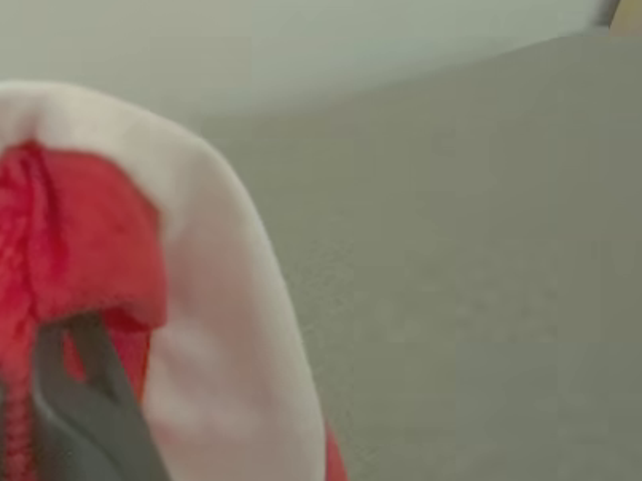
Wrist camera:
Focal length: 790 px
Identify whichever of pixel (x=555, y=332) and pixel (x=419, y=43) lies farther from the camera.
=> Pixel (x=419, y=43)
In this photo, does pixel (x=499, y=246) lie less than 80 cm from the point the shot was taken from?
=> Yes
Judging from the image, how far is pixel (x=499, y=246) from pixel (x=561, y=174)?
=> 9.0 cm
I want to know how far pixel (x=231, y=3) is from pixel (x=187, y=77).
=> 6.0 cm
